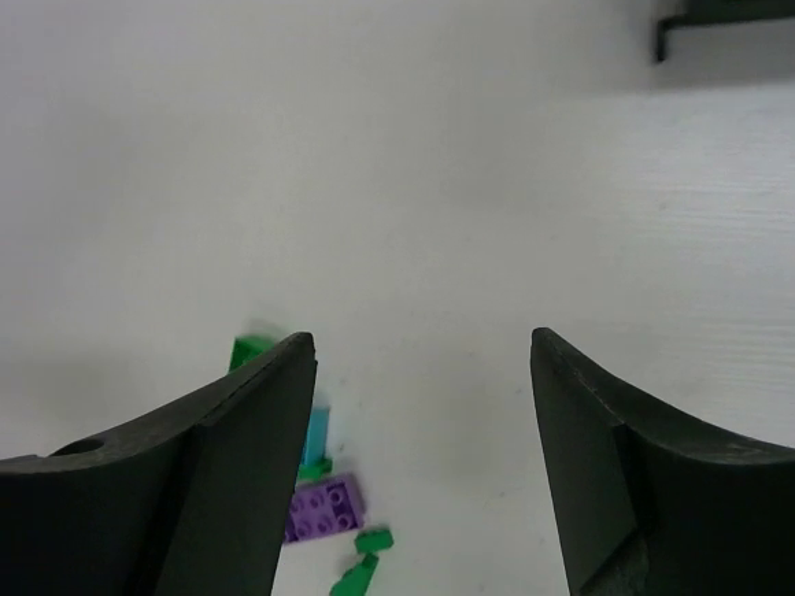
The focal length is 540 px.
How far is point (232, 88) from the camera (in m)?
0.387
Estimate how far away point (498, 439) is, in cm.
32.2
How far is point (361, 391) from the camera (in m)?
0.353
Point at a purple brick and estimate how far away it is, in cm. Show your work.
Position in the image: (326, 507)
Endpoints: (314, 482), (326, 534)
Size in pixels = √((326 − 314)² + (534 − 482)²) = 53 px
Real size ≈ 3.3 cm
Distance = focal length × real size / size in pixels = 540 × 3.3 / 53 = 33.6 cm
